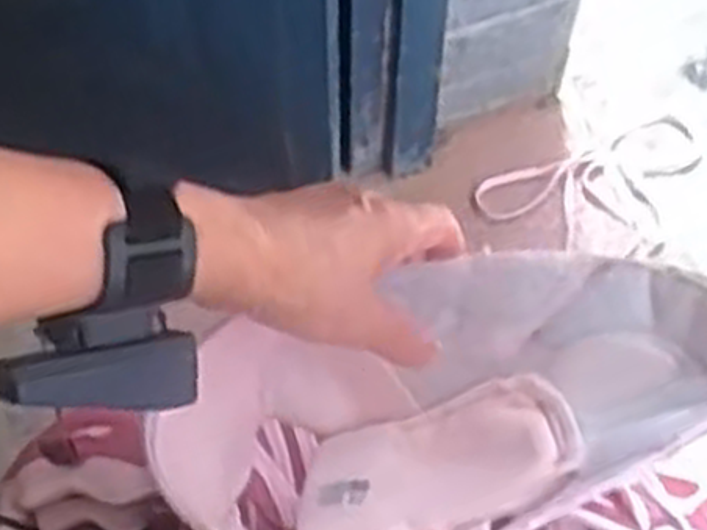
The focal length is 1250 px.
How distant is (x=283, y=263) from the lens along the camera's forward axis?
456mm

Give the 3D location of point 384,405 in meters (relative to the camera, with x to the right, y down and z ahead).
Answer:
(0.014, 0.065, 0.581)

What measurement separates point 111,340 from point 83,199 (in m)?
0.06

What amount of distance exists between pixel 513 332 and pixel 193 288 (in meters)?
0.17

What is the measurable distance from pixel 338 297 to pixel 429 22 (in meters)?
0.52

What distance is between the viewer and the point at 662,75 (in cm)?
121.9

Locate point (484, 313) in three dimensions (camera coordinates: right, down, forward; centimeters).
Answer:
(5.7, 2.1, 54.8)

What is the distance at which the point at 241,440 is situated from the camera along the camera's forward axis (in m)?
0.58

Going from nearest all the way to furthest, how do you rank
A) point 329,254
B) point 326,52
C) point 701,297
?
point 329,254, point 701,297, point 326,52

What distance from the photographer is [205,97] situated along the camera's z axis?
2.990 ft

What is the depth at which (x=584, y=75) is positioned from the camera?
1198mm

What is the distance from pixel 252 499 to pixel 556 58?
1.937 ft

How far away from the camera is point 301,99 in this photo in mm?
899

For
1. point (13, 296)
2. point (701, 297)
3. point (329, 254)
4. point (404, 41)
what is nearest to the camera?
point (13, 296)

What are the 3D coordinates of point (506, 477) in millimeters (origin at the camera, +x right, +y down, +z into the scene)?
(63, 89, 525)

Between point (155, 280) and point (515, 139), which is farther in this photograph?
point (515, 139)

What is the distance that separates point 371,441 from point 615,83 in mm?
709

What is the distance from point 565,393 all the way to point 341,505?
4.28 inches

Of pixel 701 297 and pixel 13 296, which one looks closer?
pixel 13 296

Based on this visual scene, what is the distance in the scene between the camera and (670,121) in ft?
3.91

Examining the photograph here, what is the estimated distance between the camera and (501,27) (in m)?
1.03

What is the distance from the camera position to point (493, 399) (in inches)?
21.61
